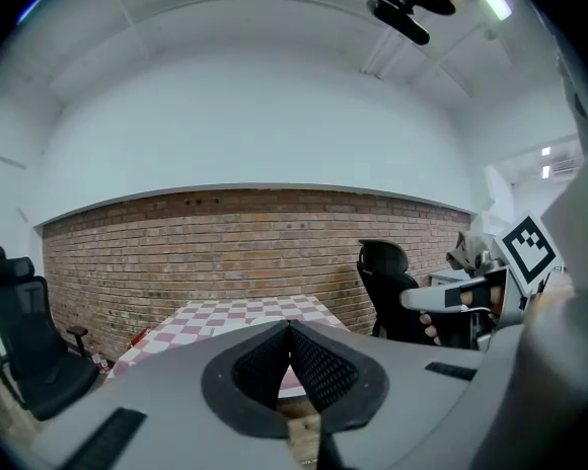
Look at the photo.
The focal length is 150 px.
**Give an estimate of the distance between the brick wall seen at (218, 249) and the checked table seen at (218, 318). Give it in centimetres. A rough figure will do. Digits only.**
41

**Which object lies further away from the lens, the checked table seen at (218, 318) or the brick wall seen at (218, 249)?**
brick wall

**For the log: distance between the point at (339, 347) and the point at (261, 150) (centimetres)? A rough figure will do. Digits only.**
96

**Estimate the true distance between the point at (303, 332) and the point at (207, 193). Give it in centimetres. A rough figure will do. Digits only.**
100

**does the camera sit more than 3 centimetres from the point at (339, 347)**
yes

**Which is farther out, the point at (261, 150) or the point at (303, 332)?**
point at (261, 150)

